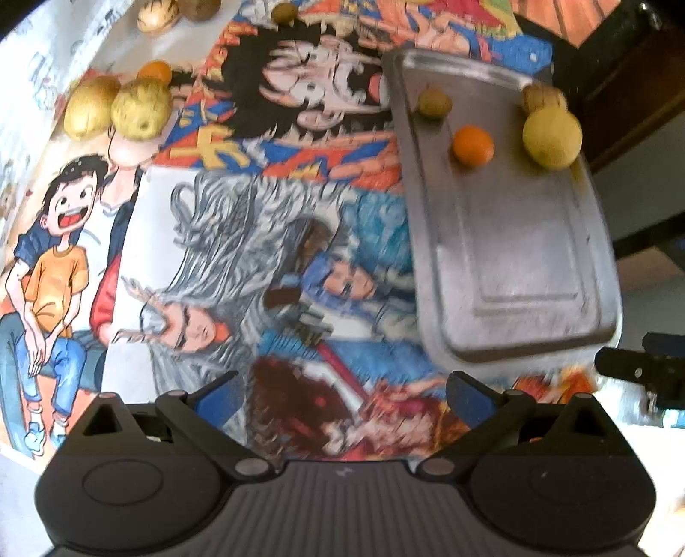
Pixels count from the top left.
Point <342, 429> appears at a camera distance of 17.4 centimeters.
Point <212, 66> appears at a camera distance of 21.6 centimeters.
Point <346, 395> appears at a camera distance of 17.9 centimeters.
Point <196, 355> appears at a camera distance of 17.6 centimeters.
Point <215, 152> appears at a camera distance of 20.1 centimeters.
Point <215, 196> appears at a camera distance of 19.4 centimeters.
